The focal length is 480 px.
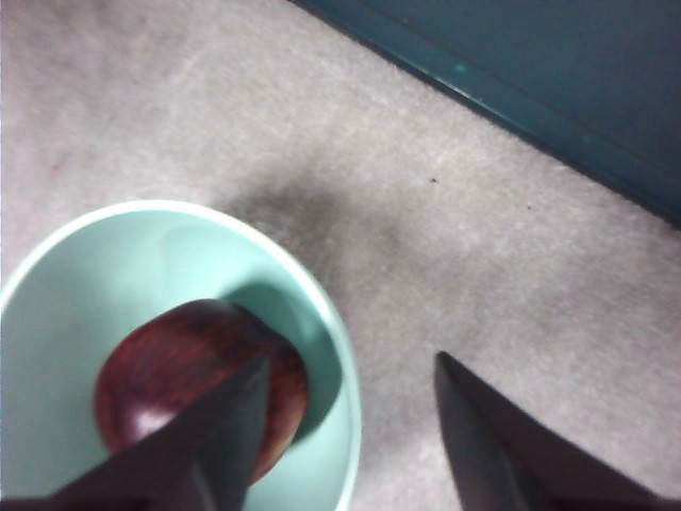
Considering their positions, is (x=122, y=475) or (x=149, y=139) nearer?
(x=122, y=475)

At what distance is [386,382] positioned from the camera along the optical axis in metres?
0.176

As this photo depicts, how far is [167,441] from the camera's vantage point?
0.267 feet

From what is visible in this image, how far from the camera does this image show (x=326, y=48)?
7.23 inches

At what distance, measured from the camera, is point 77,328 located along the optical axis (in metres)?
0.174

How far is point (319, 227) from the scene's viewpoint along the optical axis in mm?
183

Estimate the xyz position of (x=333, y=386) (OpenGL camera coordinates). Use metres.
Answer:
(-0.005, -0.045, -0.161)

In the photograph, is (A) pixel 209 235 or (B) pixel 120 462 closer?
(B) pixel 120 462

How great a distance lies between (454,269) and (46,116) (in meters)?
0.186

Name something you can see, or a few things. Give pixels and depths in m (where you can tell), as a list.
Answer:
- bare grey table (479, 192): 0.170 m
- bowl (320, 320)
- plum (193, 373): 0.133 m

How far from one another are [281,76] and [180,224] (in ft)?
0.239

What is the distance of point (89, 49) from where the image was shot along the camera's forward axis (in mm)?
206

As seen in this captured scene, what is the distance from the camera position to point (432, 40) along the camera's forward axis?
0.171 metres

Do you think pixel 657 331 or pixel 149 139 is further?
pixel 149 139

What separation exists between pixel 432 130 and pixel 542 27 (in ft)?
0.160

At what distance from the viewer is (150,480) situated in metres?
0.071

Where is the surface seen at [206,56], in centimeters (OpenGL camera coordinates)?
(-5.7, 7.9, -19.4)

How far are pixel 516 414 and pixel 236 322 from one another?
91 millimetres
